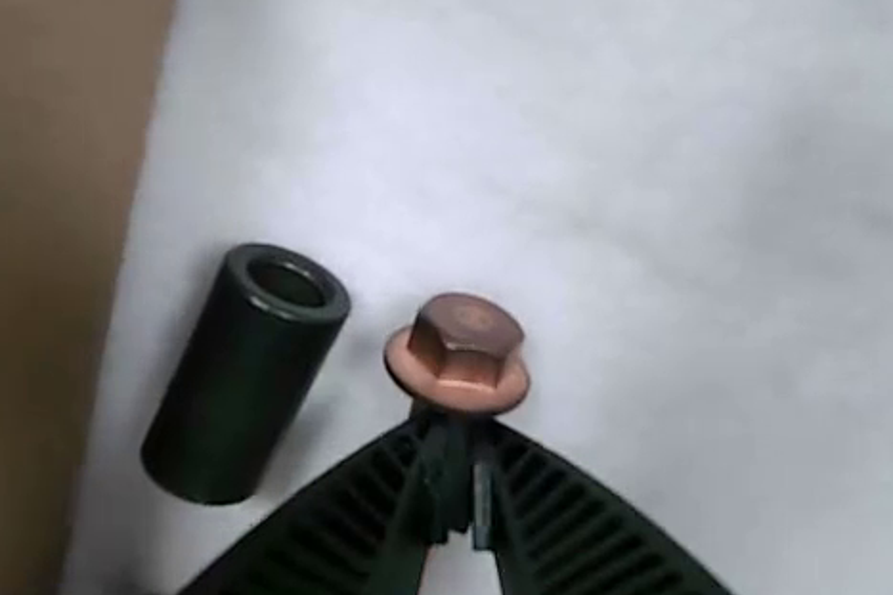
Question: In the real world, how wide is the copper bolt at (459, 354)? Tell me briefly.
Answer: To grasp the copper bolt at (459, 354), the gripper must open about 19 mm.

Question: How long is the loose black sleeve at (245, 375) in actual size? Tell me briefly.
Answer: The estimated length of the loose black sleeve at (245, 375) is 37 mm.

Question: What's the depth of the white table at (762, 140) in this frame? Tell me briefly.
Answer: Seen from the camera, the white table at (762, 140) lies at a depth of 112 mm.

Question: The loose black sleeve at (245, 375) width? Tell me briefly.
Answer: The true width of the loose black sleeve at (245, 375) is 17 mm.

